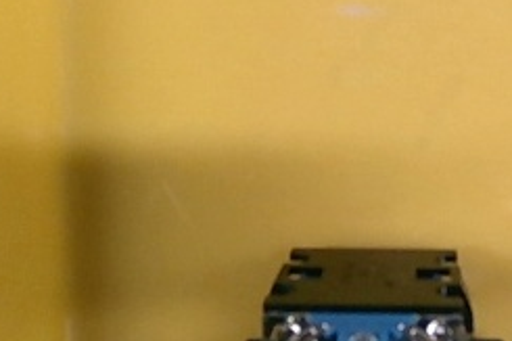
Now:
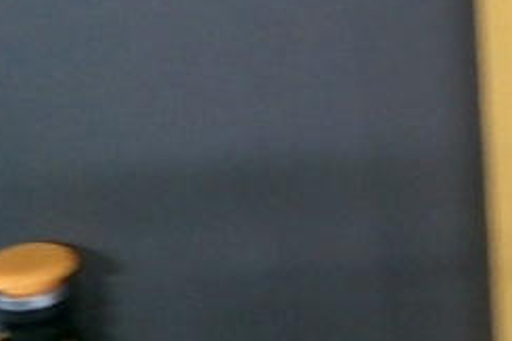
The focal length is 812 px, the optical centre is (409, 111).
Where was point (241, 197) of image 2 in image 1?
out of view
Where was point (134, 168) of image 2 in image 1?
out of view
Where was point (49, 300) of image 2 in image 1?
out of view
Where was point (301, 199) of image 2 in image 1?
out of view
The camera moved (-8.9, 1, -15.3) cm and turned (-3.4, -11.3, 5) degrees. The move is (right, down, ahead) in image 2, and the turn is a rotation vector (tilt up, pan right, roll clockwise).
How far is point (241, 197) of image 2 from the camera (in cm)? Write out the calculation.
Match in image 1: out of view, so can't triangulate
Estimated depth ~ 35.3 cm
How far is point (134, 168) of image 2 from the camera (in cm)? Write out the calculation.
Match in image 1: out of view, so can't triangulate
Estimated depth ~ 35.7 cm
